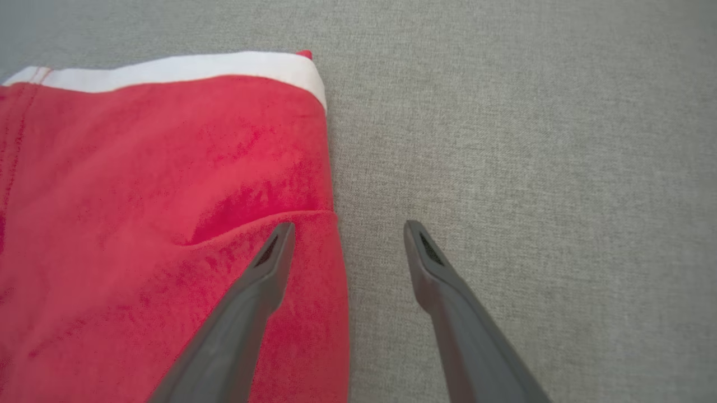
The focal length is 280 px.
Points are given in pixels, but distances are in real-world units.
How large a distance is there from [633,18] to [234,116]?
0.240 meters

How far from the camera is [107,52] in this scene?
0.630ft

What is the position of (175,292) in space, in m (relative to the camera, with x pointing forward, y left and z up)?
(0.103, 0.070, -0.026)

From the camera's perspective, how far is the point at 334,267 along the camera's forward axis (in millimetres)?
114

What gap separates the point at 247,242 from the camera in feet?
0.343

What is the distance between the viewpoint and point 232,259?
0.340 ft

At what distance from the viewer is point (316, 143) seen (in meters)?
0.122

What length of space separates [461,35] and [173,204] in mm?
180

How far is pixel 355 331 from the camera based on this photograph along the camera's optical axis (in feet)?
0.412

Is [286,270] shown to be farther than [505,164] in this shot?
No

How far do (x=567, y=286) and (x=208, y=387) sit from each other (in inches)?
5.52

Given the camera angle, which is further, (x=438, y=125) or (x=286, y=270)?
(x=438, y=125)

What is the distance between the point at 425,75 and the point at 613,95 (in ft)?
0.330

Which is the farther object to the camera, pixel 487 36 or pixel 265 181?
pixel 487 36

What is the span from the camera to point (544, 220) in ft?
0.418

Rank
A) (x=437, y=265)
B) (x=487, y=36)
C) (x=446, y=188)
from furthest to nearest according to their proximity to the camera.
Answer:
(x=487, y=36), (x=446, y=188), (x=437, y=265)

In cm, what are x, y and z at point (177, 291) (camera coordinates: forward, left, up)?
(10.3, 6.9, -2.6)

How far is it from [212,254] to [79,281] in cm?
5.8

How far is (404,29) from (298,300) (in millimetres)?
171

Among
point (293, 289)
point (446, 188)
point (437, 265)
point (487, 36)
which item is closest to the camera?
point (437, 265)

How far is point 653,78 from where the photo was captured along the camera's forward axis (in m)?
0.142

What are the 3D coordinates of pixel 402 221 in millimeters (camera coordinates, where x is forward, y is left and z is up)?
(134, -21, 1)

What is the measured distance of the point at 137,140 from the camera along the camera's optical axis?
0.115m
